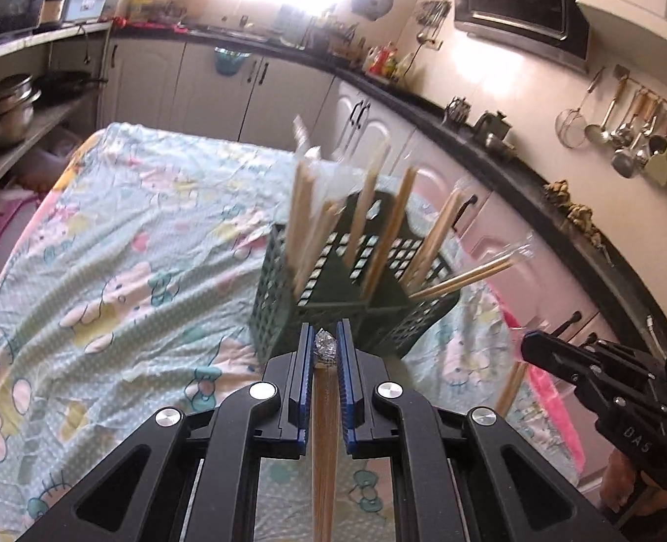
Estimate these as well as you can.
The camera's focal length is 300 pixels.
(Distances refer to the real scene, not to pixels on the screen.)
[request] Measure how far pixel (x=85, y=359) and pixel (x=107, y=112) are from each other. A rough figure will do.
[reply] The vector from pixel (x=85, y=359) to pixel (x=107, y=112) has a length of 64 in.
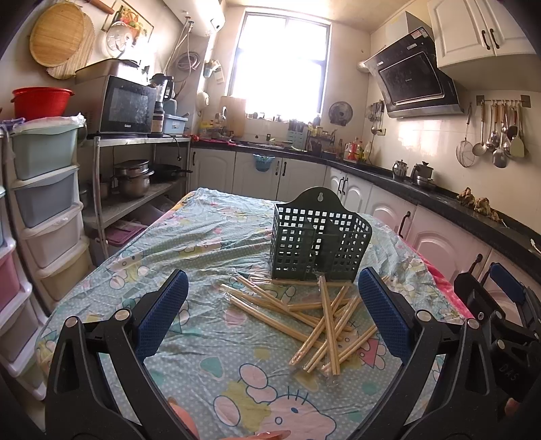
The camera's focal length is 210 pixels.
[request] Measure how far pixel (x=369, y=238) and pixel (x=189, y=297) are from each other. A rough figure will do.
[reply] The vector from pixel (x=369, y=238) to pixel (x=189, y=297) has a length of 13 in.
